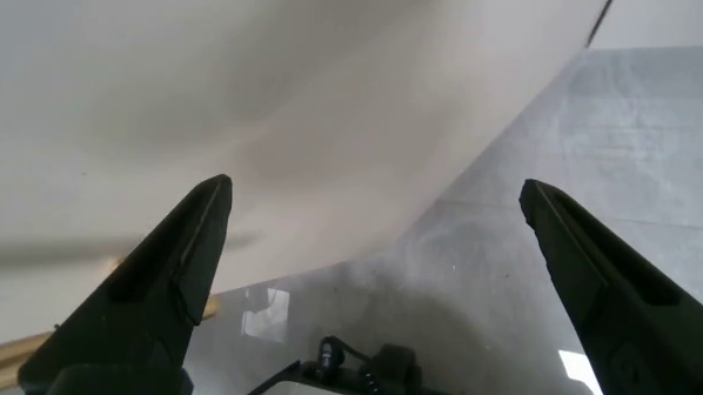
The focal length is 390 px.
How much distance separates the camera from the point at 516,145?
2.037 feet

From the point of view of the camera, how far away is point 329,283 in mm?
740

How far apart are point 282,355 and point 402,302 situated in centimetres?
28.3

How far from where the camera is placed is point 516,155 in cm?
62.1

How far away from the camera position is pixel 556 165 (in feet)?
1.962

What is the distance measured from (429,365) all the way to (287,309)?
0.964ft

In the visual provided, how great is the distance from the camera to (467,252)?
64.2cm

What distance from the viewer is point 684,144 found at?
0.535 meters

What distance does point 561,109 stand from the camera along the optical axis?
1.958 ft

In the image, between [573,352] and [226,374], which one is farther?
[226,374]

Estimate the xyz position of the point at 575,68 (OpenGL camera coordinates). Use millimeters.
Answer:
(349, 201, -595)

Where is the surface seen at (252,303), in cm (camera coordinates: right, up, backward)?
(-20.9, -22.4, -80.7)

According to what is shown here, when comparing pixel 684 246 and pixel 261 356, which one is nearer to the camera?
pixel 684 246

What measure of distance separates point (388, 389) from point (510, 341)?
0.839 ft

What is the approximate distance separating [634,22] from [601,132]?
0.199m

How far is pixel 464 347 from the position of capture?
0.635m

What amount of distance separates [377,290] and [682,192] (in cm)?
48.2

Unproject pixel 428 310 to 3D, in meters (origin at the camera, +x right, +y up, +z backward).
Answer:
(0.132, -0.195, -0.661)

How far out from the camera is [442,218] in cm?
66.4

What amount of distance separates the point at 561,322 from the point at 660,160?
276mm

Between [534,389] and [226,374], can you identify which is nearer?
[534,389]
